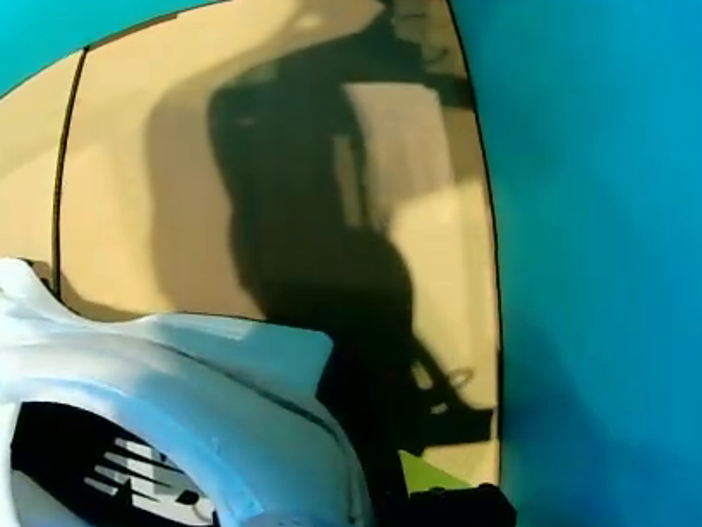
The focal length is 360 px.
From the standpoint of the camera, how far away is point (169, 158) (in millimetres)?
147

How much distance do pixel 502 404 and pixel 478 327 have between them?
37 millimetres

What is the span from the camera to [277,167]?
5.77 inches

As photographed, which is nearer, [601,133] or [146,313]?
[601,133]

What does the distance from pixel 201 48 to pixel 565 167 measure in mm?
172

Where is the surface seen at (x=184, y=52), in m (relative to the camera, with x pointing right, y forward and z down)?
(-0.086, 0.152, -0.113)

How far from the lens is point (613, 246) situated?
7.3cm

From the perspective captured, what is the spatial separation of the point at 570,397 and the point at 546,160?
0.075 metres

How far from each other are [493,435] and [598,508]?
7.2 centimetres

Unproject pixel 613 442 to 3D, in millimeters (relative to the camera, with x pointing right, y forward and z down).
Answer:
(68, 67, 44)

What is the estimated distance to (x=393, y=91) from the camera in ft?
0.493

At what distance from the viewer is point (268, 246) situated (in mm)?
144

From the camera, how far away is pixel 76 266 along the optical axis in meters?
0.142

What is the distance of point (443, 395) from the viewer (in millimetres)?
140

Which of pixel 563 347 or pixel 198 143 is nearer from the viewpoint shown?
pixel 563 347

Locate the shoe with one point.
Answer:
(163,407)

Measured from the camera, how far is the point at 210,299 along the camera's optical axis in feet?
0.467

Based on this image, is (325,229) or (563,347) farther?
(325,229)
